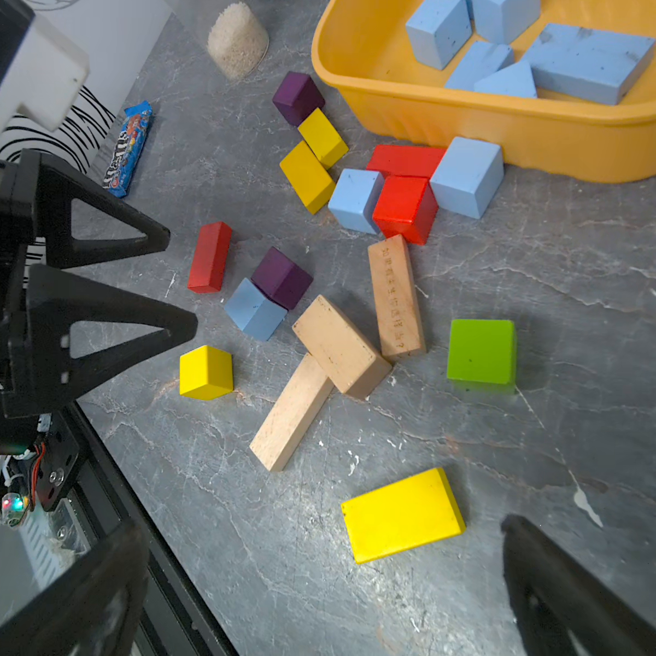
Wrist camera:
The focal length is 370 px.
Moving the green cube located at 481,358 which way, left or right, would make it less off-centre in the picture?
left
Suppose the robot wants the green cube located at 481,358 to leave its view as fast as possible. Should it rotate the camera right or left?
left
